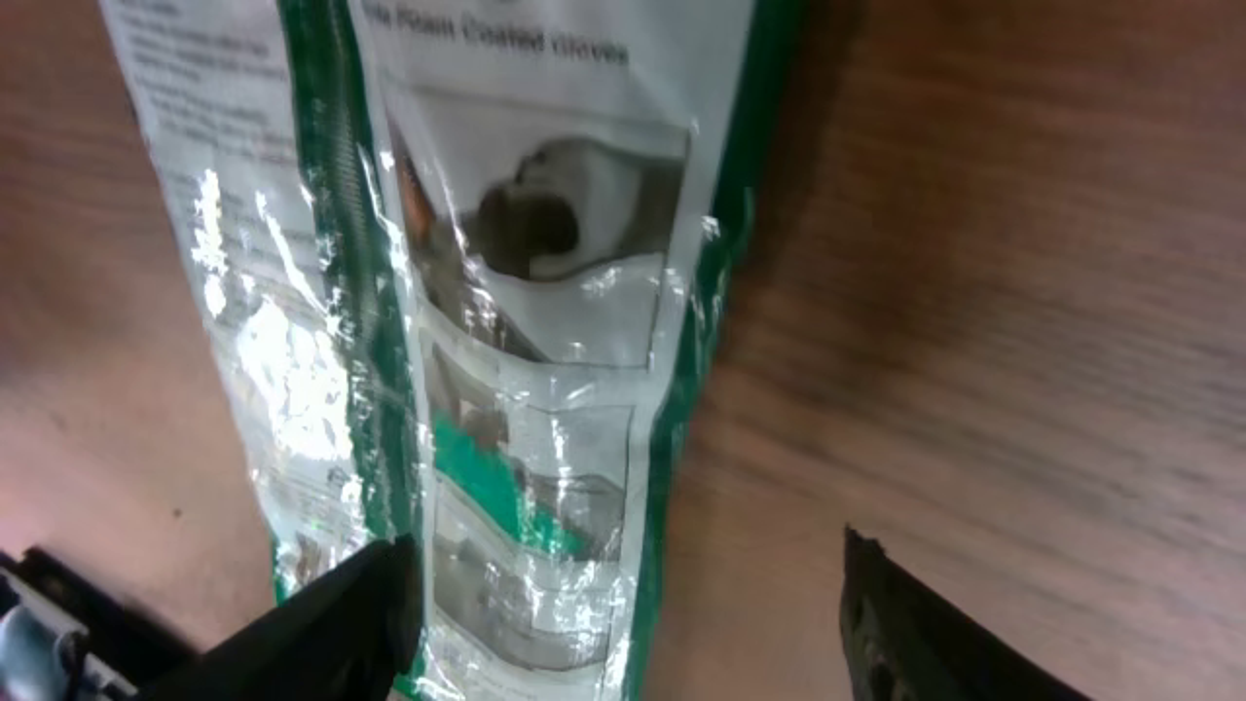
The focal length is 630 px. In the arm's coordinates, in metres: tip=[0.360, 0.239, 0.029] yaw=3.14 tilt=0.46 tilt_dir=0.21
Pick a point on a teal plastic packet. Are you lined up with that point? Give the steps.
Teal plastic packet: pixel (456, 168)
Where the gripper would land: (694, 452)
Offset right in the picture ≈ -0.036 m
Offset up in the picture ≈ 0.054 m
Picture right, in the arm's axes = (cos(yaw), sin(yaw)) = (cos(3.14), sin(3.14)) = (-1.000, 0.002)
Picture up, in the arm's axes = (-sin(yaw), cos(yaw)) = (-0.002, -1.000)
Move = offset right × picture right + offset up × picture up = -0.036 × (-1.000, 0.002) + 0.054 × (-0.002, -1.000) = (0.036, -0.054) m
Goal = tip + move = (0.360, 0.239) + (0.036, -0.054) = (0.396, 0.185) m
Length of the move = √(0.036² + (-0.054)²) = 0.065 m
Lined up (within 0.02 m)? 0.065 ≥ 0.02, so no
